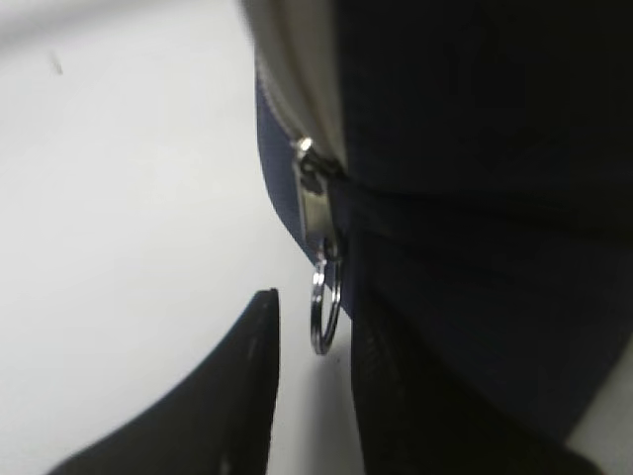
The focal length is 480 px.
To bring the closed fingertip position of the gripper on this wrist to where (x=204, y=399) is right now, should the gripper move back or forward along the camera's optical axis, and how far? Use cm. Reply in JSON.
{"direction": "back", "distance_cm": 4.8}

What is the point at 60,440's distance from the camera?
0.158m

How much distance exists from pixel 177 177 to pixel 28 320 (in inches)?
3.39

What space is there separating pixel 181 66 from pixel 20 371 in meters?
0.194

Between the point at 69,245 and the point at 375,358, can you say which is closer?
the point at 375,358

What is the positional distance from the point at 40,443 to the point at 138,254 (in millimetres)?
76

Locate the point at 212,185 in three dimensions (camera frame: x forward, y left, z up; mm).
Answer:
(227, 50, 16)

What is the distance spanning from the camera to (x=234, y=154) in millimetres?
240

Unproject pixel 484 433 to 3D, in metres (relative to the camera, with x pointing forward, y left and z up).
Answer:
(0.064, -0.021, -0.028)

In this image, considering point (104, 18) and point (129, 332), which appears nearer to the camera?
point (129, 332)

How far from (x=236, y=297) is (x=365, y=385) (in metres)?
0.095

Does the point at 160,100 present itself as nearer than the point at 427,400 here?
No

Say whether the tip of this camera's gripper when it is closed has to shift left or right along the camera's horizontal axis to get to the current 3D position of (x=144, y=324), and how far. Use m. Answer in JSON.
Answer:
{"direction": "left", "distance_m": 0.064}

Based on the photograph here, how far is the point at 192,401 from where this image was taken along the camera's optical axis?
7.3 cm

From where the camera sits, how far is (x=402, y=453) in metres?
0.066

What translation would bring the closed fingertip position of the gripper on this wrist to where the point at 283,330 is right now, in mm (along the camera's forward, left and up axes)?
(53, 12, -14)

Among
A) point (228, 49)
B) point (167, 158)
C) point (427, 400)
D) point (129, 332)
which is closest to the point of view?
point (427, 400)

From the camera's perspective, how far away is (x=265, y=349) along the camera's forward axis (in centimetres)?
9.4

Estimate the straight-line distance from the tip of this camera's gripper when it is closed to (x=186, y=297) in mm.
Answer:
85

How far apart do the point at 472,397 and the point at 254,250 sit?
0.442ft

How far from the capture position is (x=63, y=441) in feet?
0.518

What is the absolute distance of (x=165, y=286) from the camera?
193 mm

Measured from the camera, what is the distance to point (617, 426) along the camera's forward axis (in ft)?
0.435

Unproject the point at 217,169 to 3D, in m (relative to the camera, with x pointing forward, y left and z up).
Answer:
(0.234, 0.049, 0.024)

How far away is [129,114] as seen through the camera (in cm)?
27.3

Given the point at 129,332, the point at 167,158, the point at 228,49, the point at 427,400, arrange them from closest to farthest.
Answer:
the point at 427,400 → the point at 129,332 → the point at 167,158 → the point at 228,49

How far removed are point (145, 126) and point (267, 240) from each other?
4.42 inches
